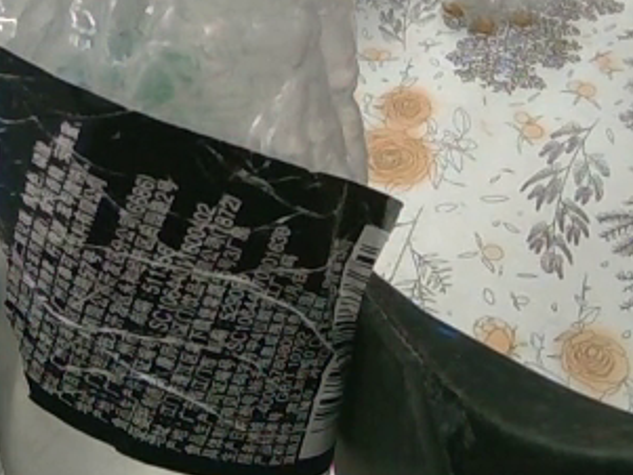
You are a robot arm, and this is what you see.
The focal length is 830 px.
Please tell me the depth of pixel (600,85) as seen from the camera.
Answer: Estimated at 48.6 cm.
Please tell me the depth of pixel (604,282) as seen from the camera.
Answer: Estimated at 39.8 cm.
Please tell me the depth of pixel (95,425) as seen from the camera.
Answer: Estimated at 10.0 cm.
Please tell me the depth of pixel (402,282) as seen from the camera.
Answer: Estimated at 39.7 cm.
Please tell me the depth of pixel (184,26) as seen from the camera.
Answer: Estimated at 8.6 cm.
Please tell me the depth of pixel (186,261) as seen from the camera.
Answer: Estimated at 9.1 cm.
